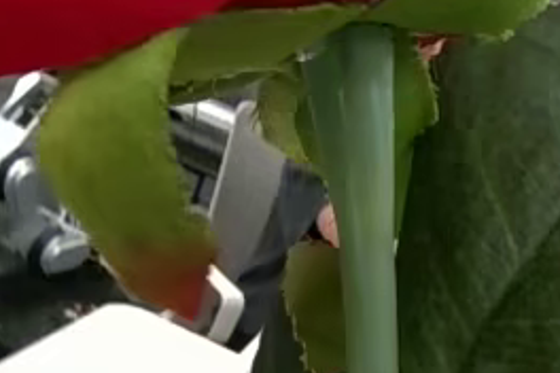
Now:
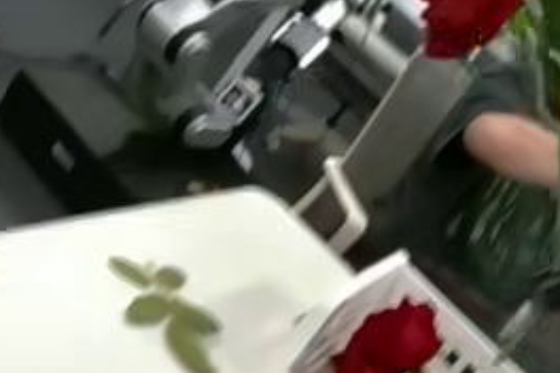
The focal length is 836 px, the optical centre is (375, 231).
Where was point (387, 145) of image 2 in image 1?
[239, 211]
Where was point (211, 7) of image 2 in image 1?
[23, 129]
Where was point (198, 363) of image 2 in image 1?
out of view
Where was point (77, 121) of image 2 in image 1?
out of view
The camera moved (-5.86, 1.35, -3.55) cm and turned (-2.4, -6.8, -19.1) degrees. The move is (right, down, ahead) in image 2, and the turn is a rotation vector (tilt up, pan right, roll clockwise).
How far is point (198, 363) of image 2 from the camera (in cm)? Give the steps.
Same point in image 1: out of view, so can't triangulate
Depth ≈ 75.8 cm
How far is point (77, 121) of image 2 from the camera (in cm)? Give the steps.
Same point in image 1: out of view, so can't triangulate
Depth ≈ 224.2 cm
